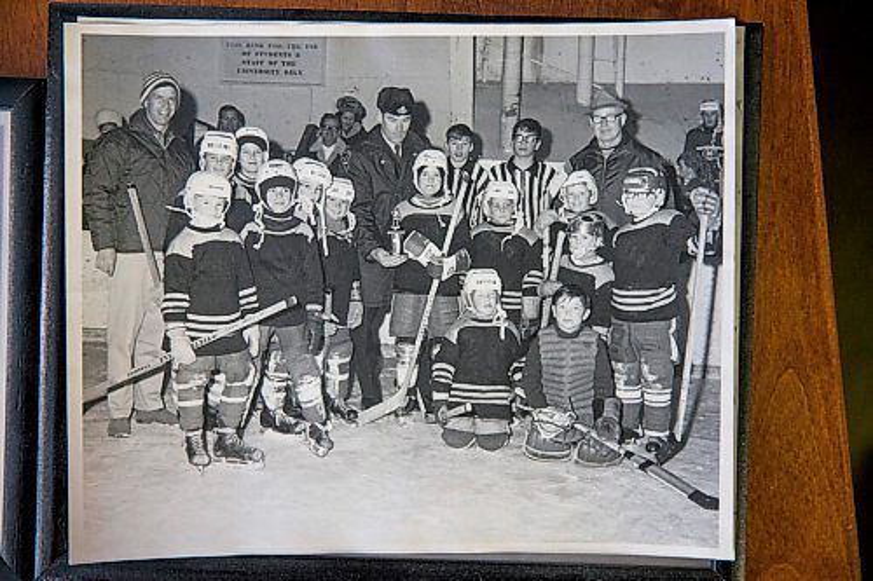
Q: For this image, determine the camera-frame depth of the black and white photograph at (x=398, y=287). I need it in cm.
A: ~60.2 cm
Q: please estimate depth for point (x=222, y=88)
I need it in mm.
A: ~600 mm
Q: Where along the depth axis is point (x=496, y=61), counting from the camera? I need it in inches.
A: ~23.6 in
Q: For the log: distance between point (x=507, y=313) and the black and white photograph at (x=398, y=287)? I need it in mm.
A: ~42 mm
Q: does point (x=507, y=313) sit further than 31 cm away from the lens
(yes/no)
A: Yes
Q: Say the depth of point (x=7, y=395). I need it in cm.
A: ~60.0 cm
